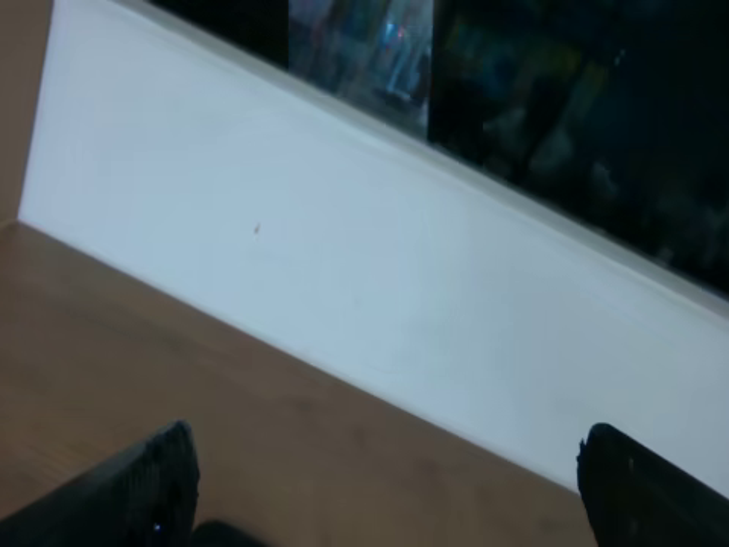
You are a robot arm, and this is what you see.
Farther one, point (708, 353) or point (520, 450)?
point (520, 450)
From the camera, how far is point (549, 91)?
around 68.9 cm
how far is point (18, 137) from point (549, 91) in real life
around 76.0 cm
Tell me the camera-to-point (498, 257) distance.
around 67.6 cm
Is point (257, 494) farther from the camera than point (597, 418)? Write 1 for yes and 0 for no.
0
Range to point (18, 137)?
around 72.5 cm
